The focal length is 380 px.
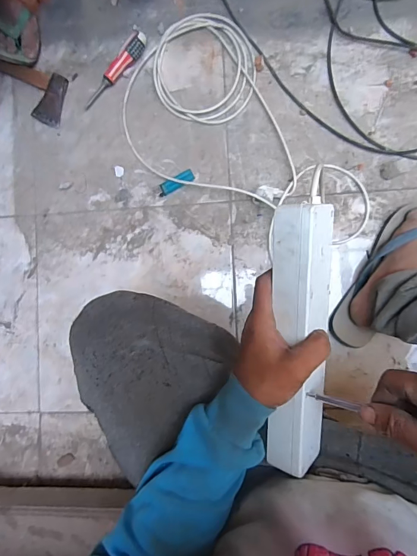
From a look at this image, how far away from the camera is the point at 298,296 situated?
34.0 cm

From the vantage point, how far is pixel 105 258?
29.47 inches

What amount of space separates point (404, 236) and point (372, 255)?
0.062 meters

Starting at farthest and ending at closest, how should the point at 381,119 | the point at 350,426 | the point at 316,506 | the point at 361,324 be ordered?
the point at 381,119 → the point at 361,324 → the point at 350,426 → the point at 316,506

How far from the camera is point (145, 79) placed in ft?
2.458

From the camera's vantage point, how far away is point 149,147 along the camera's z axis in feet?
2.451

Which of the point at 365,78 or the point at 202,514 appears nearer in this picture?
the point at 202,514

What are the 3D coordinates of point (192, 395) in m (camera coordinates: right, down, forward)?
(-0.017, 0.119, 0.379)

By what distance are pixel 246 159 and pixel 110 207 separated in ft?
0.935

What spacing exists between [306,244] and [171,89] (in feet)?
1.841

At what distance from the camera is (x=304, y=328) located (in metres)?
0.343

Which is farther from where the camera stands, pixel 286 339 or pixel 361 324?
pixel 361 324

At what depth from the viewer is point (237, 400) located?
1.140ft

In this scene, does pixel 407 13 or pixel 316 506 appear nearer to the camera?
pixel 316 506

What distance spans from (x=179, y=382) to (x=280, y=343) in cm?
10.9

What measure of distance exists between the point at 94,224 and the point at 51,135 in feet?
0.679

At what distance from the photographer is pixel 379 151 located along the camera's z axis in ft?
2.298

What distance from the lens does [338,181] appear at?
0.702 metres

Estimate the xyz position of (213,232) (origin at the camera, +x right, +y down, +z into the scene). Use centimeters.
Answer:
(1.0, -8.8, 72.7)

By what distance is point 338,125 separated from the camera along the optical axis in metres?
0.707

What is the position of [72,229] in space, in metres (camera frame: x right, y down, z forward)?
(-0.273, -0.097, 0.751)

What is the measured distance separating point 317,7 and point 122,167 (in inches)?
19.34

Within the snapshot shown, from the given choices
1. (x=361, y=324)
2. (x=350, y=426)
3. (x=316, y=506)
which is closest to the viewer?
(x=316, y=506)
